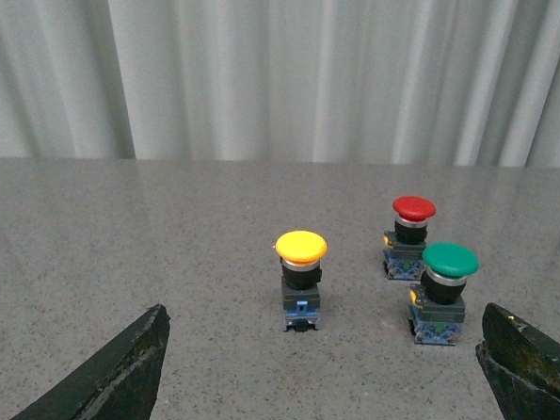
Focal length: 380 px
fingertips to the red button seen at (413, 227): 26.4 cm.
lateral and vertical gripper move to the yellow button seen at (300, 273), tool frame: Right by 0.3 cm; down by 10.1 cm.
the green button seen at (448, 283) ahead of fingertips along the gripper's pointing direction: 13.0 cm.
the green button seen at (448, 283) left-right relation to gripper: Right.
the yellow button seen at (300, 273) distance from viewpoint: 28.5 cm.
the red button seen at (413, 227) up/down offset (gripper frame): Down by 9.8 cm.
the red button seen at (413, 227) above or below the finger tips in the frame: Above.
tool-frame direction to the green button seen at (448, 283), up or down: Down.
